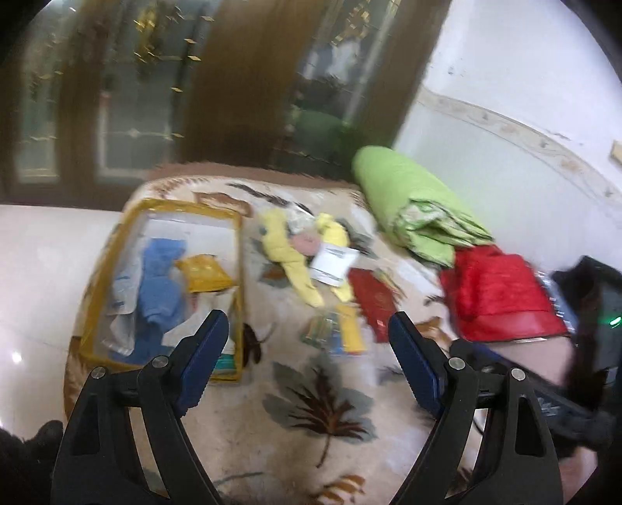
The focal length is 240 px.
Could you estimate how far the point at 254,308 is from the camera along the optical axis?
1.043 feet

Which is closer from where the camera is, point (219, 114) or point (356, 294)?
point (356, 294)

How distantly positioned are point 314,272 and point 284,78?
0.831 meters

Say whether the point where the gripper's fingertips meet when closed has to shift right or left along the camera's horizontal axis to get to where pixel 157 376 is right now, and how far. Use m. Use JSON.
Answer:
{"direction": "left", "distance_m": 0.048}

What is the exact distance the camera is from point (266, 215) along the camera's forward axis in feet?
1.427

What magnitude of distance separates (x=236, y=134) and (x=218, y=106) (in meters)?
0.152

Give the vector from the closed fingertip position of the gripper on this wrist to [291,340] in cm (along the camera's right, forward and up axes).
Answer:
(-2.1, 17.3, -8.0)

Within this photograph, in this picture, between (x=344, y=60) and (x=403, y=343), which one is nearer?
(x=403, y=343)

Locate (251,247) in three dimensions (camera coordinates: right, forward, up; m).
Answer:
(-0.098, 0.406, 0.012)

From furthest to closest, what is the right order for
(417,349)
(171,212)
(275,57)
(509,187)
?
(275,57)
(509,187)
(171,212)
(417,349)

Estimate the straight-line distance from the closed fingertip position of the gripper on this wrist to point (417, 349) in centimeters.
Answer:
6.6

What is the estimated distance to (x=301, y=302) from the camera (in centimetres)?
35.8

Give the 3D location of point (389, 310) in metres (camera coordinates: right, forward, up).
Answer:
(0.136, 0.379, -0.094)

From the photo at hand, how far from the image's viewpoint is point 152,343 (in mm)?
207

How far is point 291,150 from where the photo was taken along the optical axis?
1.011m

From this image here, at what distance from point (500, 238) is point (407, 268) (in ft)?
1.426

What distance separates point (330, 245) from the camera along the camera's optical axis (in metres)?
0.428

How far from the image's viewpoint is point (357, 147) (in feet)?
3.441

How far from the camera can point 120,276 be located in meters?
0.228

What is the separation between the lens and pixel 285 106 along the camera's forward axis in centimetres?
86.0

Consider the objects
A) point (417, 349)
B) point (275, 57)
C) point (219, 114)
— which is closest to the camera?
point (417, 349)

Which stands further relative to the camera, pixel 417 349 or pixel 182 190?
pixel 182 190

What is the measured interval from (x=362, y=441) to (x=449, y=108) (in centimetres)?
120.6

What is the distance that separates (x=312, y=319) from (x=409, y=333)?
0.840 ft

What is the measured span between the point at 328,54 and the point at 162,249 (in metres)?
0.967

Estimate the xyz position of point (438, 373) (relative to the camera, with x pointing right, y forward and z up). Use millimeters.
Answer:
(44, 66, -41)

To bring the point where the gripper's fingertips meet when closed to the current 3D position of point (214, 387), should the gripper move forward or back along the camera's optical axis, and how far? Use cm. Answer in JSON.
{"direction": "forward", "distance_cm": 8.8}
